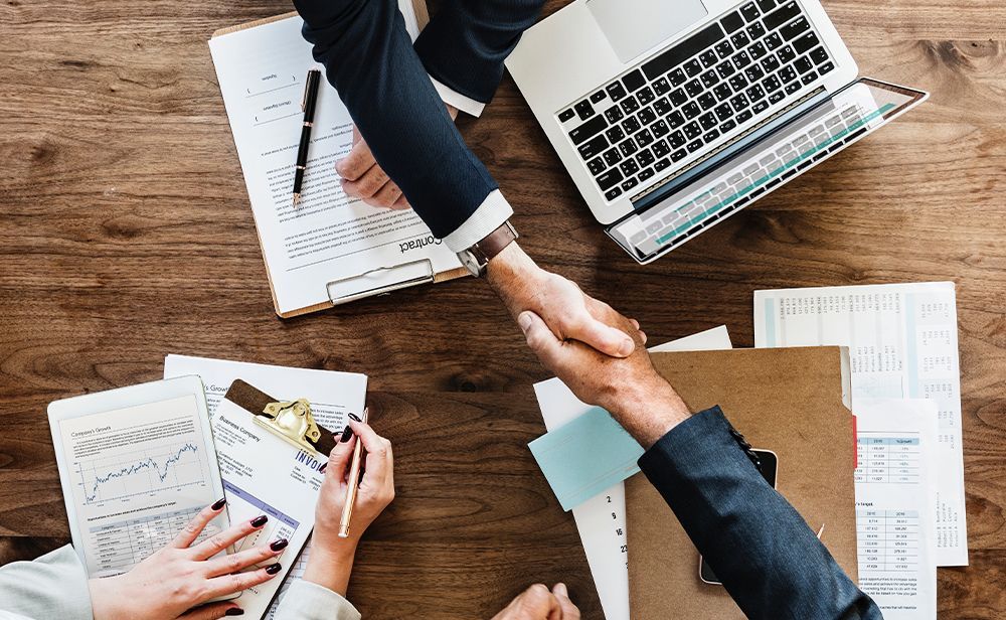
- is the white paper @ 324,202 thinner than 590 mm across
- Yes.
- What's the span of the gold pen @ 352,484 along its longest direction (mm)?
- I'd guess 132 mm.
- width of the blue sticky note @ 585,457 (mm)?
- Something like 79 mm.
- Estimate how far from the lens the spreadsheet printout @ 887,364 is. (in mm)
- Its depth is about 1159 mm.
